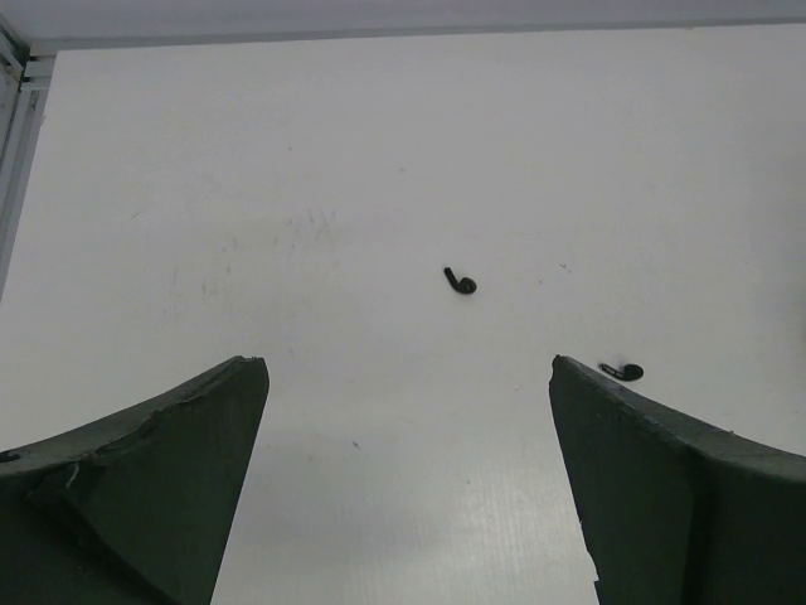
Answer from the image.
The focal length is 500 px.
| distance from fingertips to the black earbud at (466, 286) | 0.281 m |
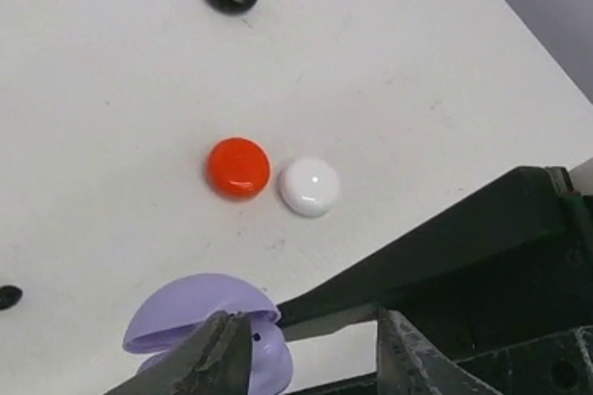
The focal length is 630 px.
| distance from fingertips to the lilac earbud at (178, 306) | 0.051 m |
